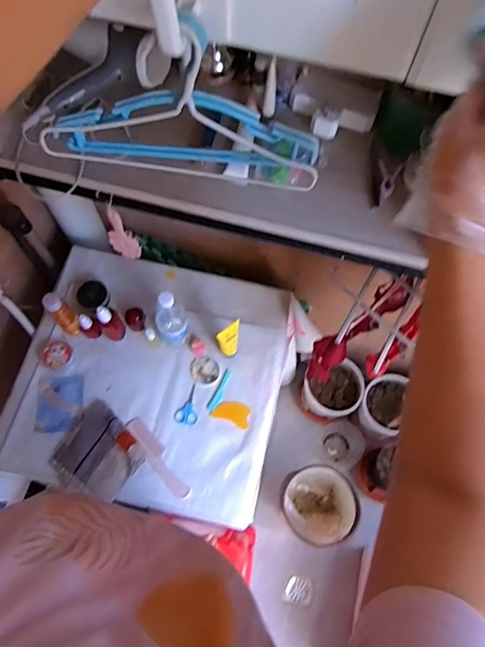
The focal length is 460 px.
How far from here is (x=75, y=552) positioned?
0.264 metres

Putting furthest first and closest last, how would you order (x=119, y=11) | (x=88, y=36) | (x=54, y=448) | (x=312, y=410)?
(x=312, y=410), (x=54, y=448), (x=88, y=36), (x=119, y=11)

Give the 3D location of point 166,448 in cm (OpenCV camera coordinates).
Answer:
(-16.8, 27.8, 102.3)

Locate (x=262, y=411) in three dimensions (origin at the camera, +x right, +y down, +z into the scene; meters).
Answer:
(0.047, 0.202, 1.063)

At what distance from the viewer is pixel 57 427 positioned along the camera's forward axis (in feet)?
3.430

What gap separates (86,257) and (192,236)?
337 mm

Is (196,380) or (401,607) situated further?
(196,380)

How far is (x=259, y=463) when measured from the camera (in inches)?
40.34

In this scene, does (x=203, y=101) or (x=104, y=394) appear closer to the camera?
(x=203, y=101)

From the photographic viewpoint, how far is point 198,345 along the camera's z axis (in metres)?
1.102

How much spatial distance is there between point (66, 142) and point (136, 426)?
70.6 centimetres

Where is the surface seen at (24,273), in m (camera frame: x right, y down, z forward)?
(-0.551, -0.127, 1.160)

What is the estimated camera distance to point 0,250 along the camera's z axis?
3.471ft

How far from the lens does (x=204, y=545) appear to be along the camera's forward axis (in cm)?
33.7

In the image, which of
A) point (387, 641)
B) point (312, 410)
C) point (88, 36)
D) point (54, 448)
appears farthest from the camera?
point (312, 410)

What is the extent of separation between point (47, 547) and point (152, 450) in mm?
785

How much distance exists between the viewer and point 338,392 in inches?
68.06

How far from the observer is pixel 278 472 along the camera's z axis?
6.113ft

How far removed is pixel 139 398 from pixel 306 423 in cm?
93.1

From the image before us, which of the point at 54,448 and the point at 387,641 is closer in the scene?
the point at 387,641

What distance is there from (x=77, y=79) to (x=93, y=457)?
731 mm

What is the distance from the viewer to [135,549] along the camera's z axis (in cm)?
31.1

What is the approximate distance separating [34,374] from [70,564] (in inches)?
35.20
